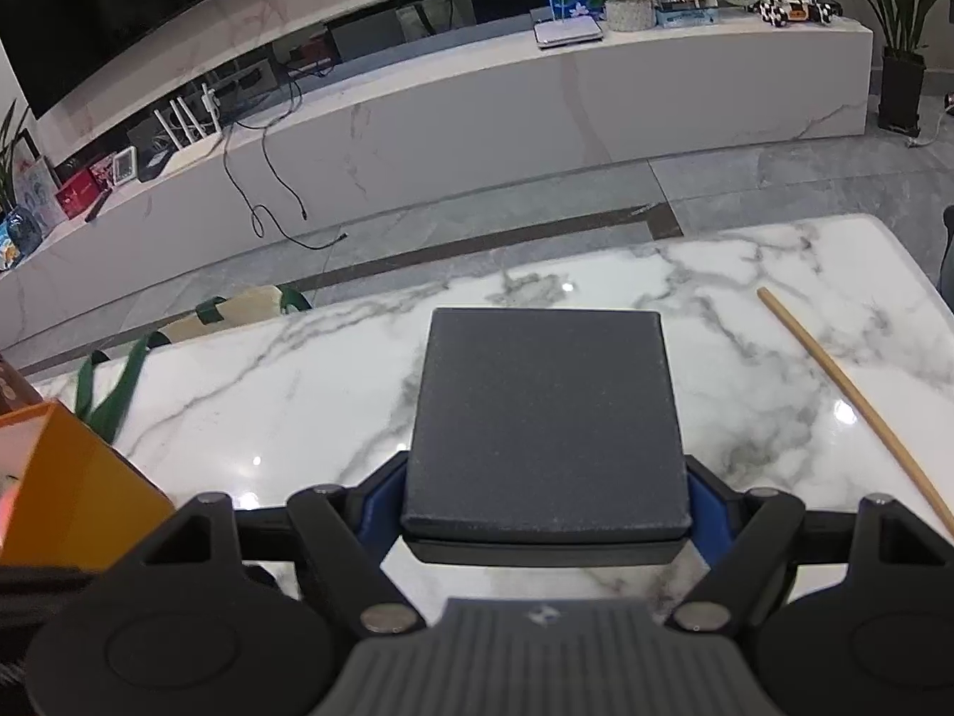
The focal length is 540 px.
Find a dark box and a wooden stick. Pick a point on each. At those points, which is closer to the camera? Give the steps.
Dark box: at (548, 419), depth ≈ 12.6 cm
Wooden stick: at (871, 413), depth ≈ 24.2 cm
Comparison: 12.6 < 24.2
Answer: dark box
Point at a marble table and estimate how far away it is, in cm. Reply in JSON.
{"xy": [799, 361], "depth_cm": 27.9}
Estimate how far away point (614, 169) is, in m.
1.237
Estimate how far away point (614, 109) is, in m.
1.146
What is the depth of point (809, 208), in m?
1.022
